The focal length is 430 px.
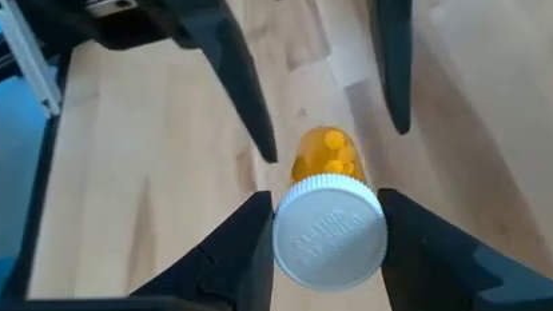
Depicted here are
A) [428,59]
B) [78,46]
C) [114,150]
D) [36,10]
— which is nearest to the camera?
[428,59]

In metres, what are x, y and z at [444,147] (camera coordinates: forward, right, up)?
(0.300, 0.118, 0.006)

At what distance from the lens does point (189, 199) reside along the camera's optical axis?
36.7 cm

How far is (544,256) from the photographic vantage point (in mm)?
246

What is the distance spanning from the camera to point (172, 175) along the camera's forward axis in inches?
15.20

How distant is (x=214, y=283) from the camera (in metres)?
0.063

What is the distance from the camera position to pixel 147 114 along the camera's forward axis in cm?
43.8

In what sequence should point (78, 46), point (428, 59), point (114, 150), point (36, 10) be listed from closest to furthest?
point (428, 59) → point (114, 150) → point (36, 10) → point (78, 46)

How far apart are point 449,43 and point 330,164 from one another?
272mm

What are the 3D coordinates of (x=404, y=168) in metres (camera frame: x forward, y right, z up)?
(0.304, 0.090, -0.009)

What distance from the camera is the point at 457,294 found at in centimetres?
6.4

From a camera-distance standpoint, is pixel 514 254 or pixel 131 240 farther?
pixel 131 240

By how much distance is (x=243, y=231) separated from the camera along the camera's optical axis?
3.21 inches

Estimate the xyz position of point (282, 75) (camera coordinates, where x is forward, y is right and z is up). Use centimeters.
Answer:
(39.1, 0.6, 7.3)

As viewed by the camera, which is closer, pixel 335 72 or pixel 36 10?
pixel 335 72

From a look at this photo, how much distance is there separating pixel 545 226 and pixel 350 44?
0.685ft

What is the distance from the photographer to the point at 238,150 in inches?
14.60

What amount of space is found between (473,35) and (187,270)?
333 mm

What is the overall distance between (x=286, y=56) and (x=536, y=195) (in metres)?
0.235

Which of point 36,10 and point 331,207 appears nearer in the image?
point 331,207

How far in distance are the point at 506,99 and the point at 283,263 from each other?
26.6 centimetres

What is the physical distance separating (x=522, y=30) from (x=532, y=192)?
132 mm

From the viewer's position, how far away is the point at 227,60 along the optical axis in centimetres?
16.6
